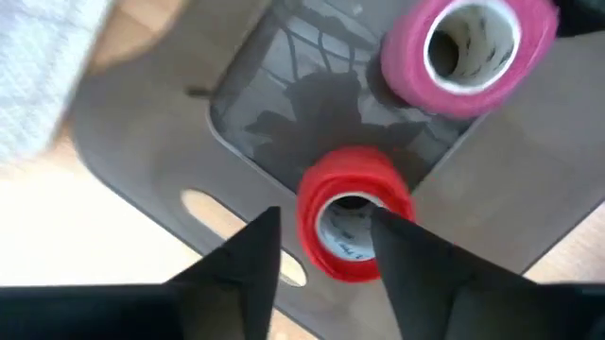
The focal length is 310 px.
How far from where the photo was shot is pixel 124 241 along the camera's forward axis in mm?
189

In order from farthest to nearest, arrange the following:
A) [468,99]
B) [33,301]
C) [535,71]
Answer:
[535,71], [468,99], [33,301]

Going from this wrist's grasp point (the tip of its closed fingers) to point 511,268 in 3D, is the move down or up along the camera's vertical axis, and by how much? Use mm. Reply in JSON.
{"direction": "down", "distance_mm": 38}

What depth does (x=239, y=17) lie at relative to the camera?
0.517 feet

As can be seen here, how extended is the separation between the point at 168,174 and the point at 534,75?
20.1 cm

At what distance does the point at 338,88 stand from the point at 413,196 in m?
0.072

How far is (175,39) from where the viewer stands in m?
0.162

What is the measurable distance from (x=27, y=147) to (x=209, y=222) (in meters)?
0.102

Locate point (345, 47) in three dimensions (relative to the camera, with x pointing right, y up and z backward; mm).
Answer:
(23, 62, -156)

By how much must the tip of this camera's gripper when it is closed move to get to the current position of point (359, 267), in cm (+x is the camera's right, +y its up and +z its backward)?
(1.3, -2.1, -1.2)

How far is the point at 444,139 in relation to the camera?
0.529 feet

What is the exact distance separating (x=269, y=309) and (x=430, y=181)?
0.387 ft

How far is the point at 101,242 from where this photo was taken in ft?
0.625

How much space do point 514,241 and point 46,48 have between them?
0.828 feet

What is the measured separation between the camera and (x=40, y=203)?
0.189 metres

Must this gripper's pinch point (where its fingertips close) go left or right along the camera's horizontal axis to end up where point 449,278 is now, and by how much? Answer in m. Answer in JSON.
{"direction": "right", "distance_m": 0.019}

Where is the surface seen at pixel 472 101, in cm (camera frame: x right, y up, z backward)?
(6.2, 2.4, -11.1)

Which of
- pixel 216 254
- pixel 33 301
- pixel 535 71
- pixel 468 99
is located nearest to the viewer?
pixel 33 301

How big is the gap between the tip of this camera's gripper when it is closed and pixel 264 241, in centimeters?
3.8

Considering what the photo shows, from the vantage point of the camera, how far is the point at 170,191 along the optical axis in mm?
180

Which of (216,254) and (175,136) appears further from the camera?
(175,136)

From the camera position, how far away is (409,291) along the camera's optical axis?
78 mm

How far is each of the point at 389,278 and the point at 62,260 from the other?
210 mm

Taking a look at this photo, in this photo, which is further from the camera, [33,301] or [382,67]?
[382,67]

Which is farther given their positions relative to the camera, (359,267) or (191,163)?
(191,163)

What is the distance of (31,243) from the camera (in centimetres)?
19.5

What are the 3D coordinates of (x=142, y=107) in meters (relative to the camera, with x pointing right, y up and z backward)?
(-0.089, 0.034, -0.171)
